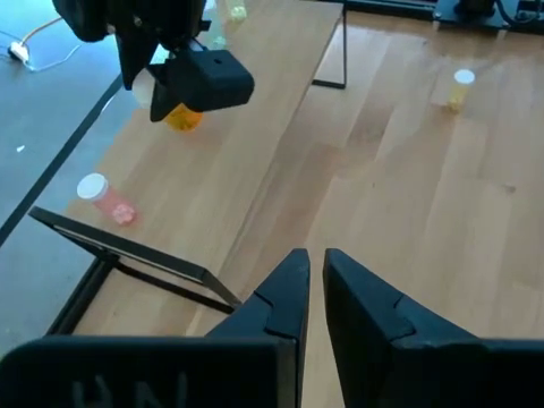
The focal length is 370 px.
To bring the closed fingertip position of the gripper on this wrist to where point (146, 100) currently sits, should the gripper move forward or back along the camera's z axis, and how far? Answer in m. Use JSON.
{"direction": "forward", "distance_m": 0.244}

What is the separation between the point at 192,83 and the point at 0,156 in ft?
6.544

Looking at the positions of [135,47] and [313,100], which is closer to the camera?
[135,47]

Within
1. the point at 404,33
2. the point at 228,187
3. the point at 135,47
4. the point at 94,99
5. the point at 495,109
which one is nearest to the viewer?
the point at 135,47

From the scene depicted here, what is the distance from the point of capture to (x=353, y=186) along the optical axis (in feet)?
1.700

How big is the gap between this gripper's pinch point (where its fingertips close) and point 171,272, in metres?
0.245

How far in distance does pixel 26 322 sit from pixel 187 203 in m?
1.368

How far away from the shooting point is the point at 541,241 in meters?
0.433

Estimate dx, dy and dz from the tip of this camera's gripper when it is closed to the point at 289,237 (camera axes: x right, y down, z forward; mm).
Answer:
(12, 25, 390)

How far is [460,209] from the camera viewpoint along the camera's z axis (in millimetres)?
472

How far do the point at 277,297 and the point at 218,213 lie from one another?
0.970 feet

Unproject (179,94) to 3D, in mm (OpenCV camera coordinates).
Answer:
(-69, -82, 277)

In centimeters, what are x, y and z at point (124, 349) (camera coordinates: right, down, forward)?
(-1.4, 1.4, 3.5)

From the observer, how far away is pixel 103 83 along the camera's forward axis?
1.929m

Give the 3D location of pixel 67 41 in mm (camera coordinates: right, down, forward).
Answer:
(-1196, -951, 2159)

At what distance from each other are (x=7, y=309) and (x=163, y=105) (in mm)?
1491

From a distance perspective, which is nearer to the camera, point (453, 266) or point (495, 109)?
point (453, 266)

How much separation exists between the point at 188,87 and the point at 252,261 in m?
0.277

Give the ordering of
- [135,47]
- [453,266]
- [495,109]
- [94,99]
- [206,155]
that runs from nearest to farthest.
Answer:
1. [135,47]
2. [206,155]
3. [453,266]
4. [495,109]
5. [94,99]

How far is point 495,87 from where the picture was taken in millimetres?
555

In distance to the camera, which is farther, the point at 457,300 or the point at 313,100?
the point at 313,100

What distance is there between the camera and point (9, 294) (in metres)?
1.439

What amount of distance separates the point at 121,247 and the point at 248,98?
0.172 meters

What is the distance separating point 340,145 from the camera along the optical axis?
55.6 centimetres

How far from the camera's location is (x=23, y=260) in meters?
1.502

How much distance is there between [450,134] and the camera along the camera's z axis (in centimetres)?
53.0

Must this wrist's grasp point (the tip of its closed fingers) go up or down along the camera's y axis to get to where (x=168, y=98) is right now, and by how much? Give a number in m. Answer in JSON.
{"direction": "up", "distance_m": 0.114}
